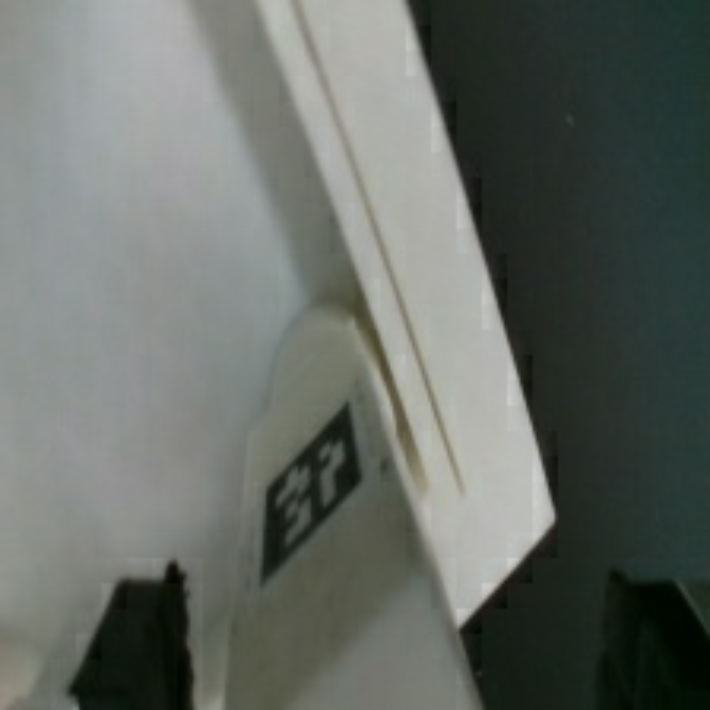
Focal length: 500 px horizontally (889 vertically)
(1) If you stretched a string from the point at 521,293 straight to the point at 337,451, how long would it be?
Solution: ~3.4 in.
(2) Which of these is closer to the viewer: the point at 673,483 or the point at 264,160?
Solution: The point at 264,160.
(3) how far away is the point at 264,160 from the point at 353,334
Solution: ~1.5 in.
(4) For the point at 220,58 and the point at 337,451, which is farther from the camera?
Solution: The point at 220,58.
(5) What's the camera's distance to the point at 353,334?
Solution: ~4.9 in.
